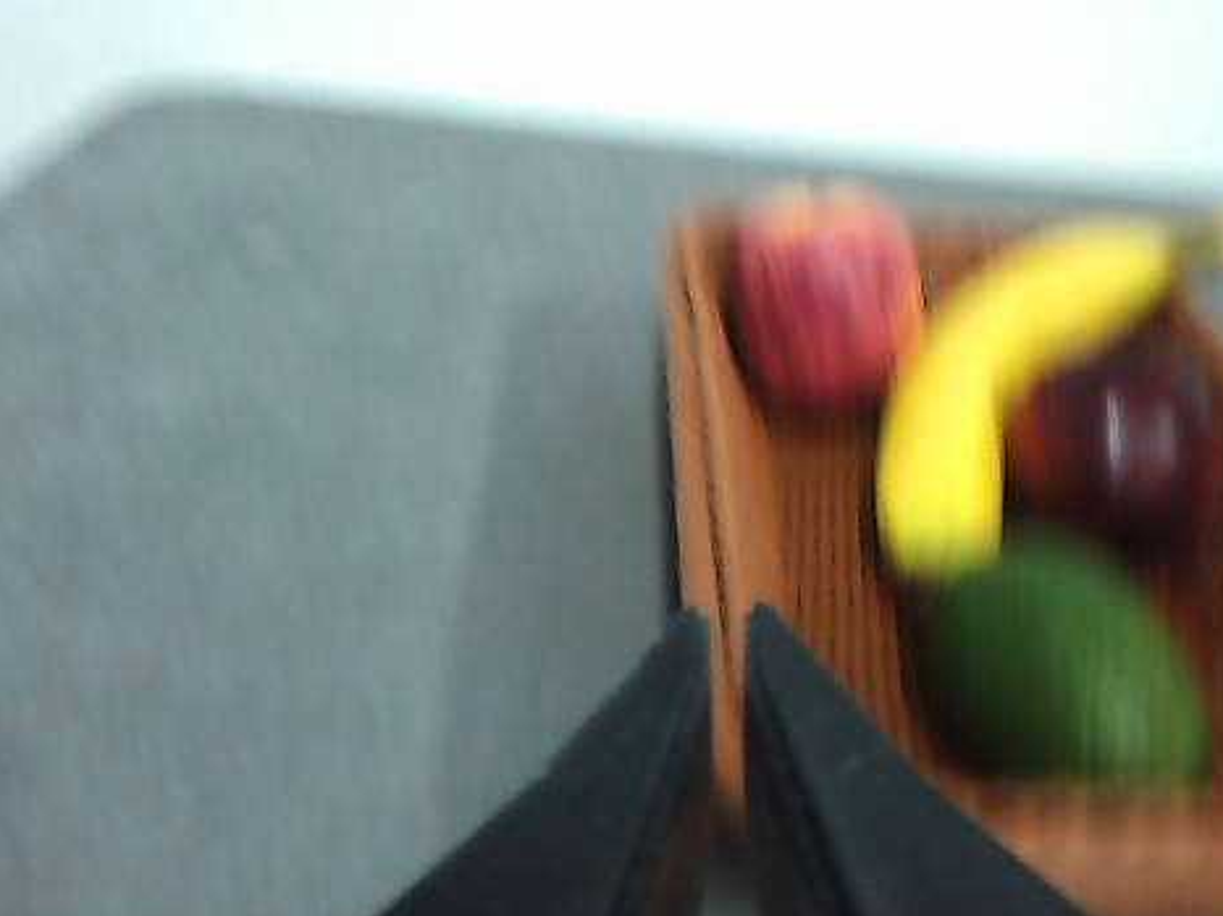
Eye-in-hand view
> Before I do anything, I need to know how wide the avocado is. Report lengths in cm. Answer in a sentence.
The width across the avocado works out to 6 cm.
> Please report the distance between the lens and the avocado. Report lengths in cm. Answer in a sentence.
The photo places the avocado at a depth of 29 cm.
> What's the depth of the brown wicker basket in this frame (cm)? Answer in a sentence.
The camera sees the brown wicker basket at a depth of 31 cm.
